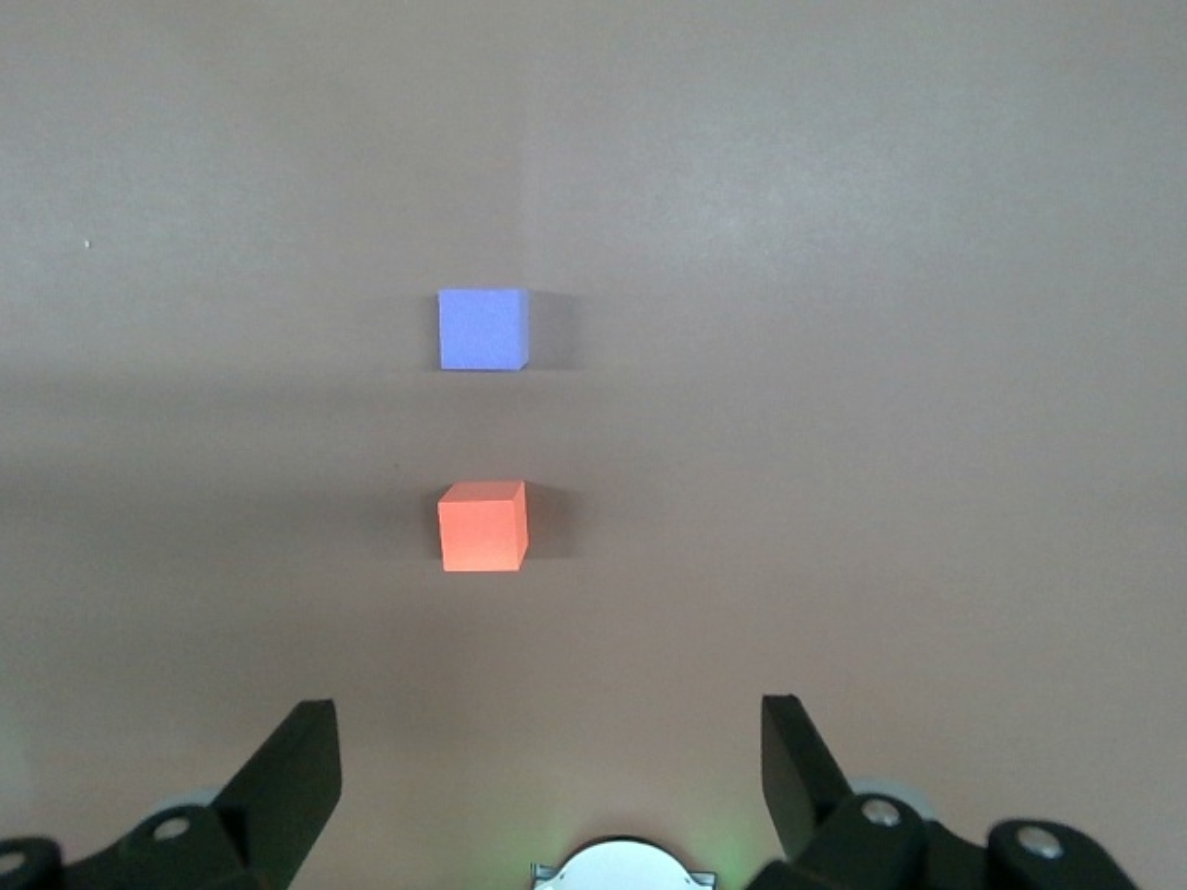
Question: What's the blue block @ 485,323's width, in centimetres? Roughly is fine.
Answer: around 7 cm

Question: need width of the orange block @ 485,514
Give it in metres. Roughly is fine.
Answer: around 0.07 m

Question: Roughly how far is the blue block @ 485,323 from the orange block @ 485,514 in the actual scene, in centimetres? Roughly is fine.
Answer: around 15 cm

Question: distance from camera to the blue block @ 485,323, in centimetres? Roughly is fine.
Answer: around 54 cm

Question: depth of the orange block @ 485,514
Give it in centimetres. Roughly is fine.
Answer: around 58 cm

